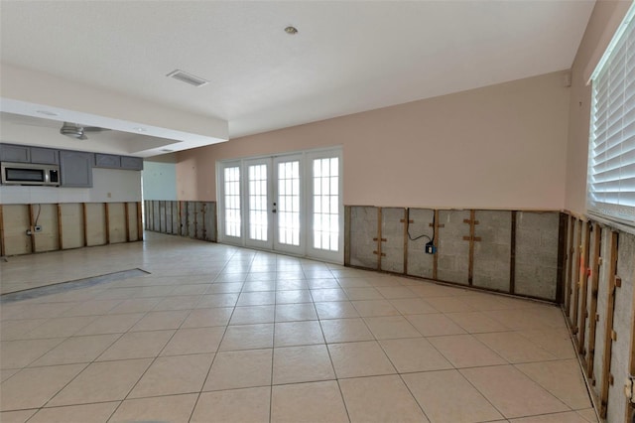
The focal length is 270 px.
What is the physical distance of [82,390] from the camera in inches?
69.3

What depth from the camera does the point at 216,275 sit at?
14.1 feet

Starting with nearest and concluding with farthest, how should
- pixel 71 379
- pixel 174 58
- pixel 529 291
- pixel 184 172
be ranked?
pixel 71 379 → pixel 174 58 → pixel 529 291 → pixel 184 172

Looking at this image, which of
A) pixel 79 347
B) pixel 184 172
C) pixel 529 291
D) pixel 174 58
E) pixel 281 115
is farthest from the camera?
pixel 184 172

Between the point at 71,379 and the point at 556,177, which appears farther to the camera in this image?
the point at 556,177

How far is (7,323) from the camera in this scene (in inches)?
105

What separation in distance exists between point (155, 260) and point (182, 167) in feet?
12.0

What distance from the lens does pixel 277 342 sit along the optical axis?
7.67 feet

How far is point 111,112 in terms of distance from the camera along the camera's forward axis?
3689mm

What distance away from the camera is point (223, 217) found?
23.8ft

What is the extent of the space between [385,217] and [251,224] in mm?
3531

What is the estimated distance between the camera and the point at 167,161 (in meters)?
8.11

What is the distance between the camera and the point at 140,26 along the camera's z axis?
2217mm

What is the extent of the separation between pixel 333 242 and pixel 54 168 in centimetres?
636

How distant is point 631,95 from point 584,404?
5.88 ft

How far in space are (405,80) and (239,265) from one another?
395 centimetres

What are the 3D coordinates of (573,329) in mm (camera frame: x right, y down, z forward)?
(2329, 1068, 2443)

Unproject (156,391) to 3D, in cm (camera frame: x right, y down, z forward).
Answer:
(-105, 117, 175)

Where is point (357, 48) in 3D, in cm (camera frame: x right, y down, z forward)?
(38, -155, 256)

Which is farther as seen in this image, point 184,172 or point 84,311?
point 184,172

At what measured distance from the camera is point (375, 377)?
6.14 ft

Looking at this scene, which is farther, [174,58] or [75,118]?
[75,118]

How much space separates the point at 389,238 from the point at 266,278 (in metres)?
2.04
